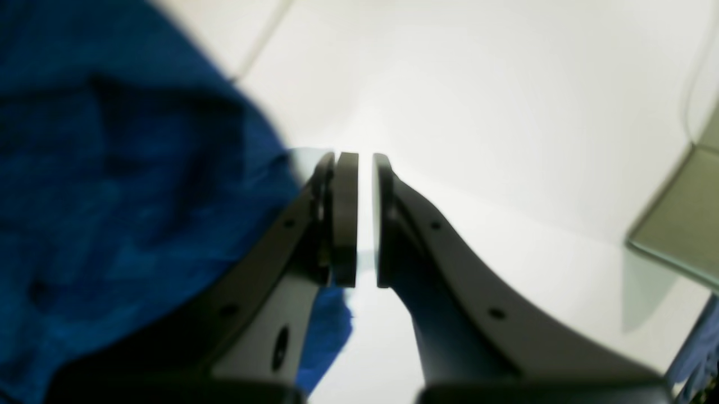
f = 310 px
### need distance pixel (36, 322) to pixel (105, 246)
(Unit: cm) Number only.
4.2

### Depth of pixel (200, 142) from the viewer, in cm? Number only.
12.2

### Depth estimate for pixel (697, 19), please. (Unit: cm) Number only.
22.0

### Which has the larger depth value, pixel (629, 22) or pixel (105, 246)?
pixel (629, 22)

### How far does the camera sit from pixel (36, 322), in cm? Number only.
12.1

